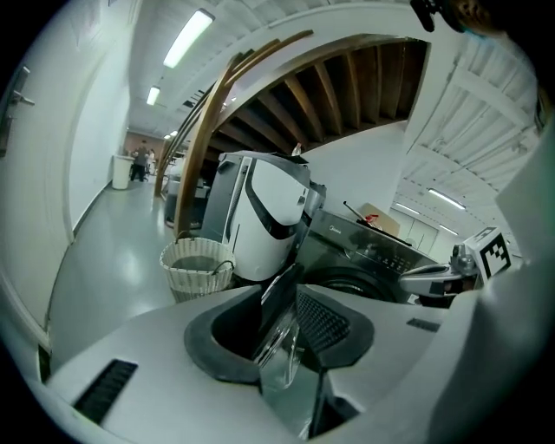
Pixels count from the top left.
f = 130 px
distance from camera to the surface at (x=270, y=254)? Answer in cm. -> ~83.3 centimeters
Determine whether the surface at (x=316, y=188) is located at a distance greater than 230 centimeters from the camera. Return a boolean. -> False
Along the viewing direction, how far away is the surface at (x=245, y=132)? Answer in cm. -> ~140.2 centimeters
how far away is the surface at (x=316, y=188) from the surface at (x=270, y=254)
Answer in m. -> ~0.943 meters
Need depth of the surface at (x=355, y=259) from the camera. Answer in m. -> ~0.429 meters
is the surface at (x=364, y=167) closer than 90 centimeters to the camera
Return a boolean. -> False
